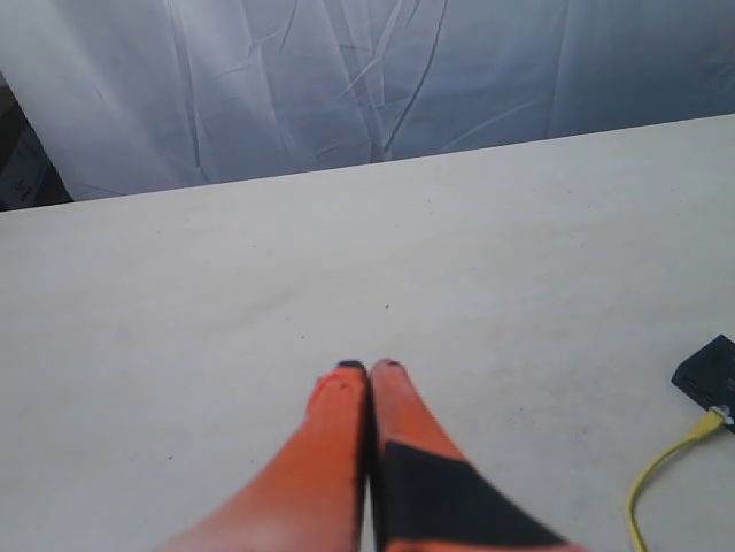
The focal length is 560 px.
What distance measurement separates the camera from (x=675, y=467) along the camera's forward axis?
409mm

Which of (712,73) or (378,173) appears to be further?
(712,73)

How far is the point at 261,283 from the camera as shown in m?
0.570

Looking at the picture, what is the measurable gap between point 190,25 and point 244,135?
162 millimetres

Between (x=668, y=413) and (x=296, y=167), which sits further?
(x=296, y=167)

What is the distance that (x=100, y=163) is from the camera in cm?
78.6

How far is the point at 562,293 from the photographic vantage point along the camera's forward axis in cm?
53.2

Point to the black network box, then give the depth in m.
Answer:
(712, 373), 0.428 m

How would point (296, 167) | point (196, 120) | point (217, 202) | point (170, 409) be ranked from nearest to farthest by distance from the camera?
point (170, 409) → point (217, 202) → point (196, 120) → point (296, 167)

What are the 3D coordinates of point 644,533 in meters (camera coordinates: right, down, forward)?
(0.186, 0.187, 0.379)

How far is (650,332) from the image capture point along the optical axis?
494 mm

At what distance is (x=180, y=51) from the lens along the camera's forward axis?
713 mm

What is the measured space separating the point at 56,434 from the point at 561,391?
0.410 metres

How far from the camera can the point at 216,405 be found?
18.61 inches

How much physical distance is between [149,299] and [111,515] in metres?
0.210

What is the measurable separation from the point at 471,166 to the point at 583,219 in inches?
5.87

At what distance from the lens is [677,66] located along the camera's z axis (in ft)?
2.654

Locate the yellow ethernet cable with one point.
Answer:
(704, 426)

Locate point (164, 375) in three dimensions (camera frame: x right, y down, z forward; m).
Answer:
(-0.176, 0.109, 0.498)
